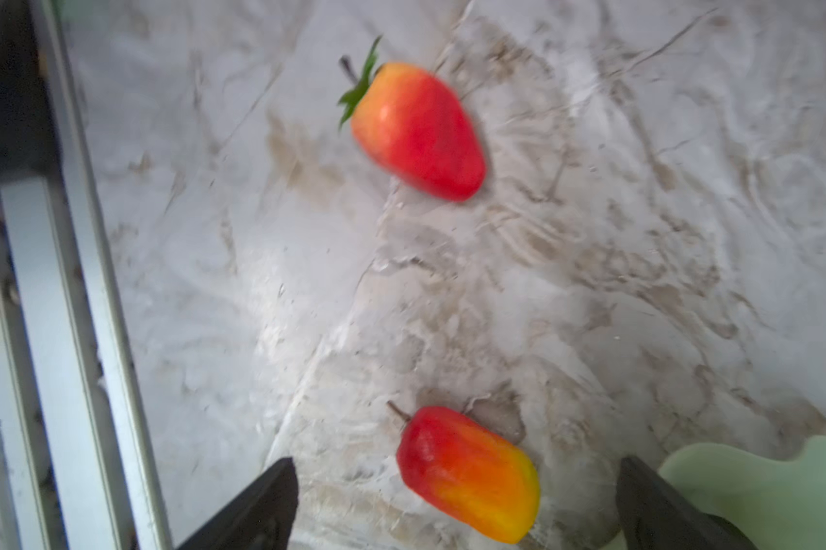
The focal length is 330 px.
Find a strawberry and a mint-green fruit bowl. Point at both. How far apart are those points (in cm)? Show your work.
Strawberry: at (419, 131), depth: about 15.4 cm
Mint-green fruit bowl: at (817, 503), depth: about 16.4 cm
Difference in the image plane: about 26.2 cm
Depth difference = 16.4 - 15.4 = 1.0 cm
Distance = sqrt(difference in the image plane^2 + depth difference^2) = sqrt(26.2^2 + 1.0^2) = 26.2 cm
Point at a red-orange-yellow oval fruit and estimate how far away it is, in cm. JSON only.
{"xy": [469, 473], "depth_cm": 15.0}
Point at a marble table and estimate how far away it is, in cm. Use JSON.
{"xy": [655, 202], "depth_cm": 21.6}
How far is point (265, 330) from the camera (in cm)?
18.0
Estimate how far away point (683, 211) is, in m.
0.218
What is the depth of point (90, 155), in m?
0.178
